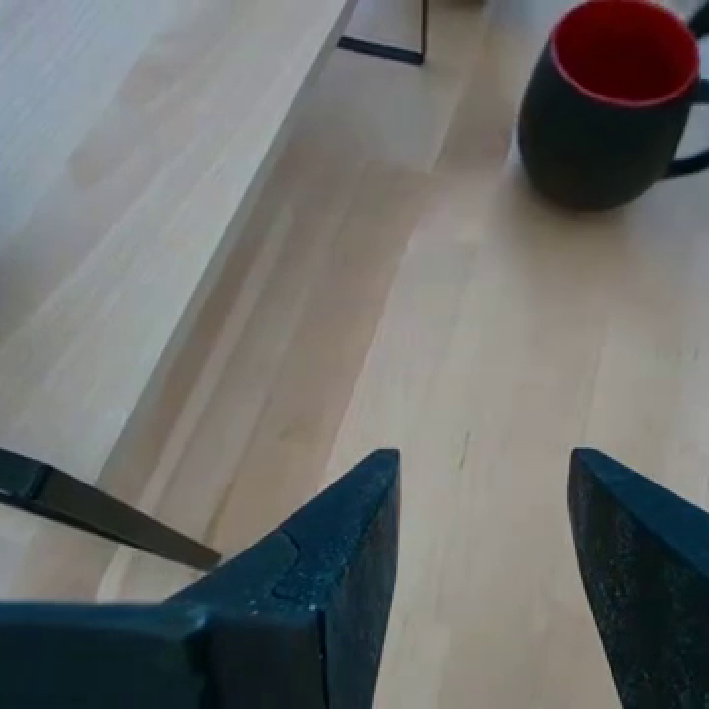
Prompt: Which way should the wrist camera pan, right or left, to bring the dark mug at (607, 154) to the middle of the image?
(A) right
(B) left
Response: (A)

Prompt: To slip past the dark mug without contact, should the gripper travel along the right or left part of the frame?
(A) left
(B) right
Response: (A)

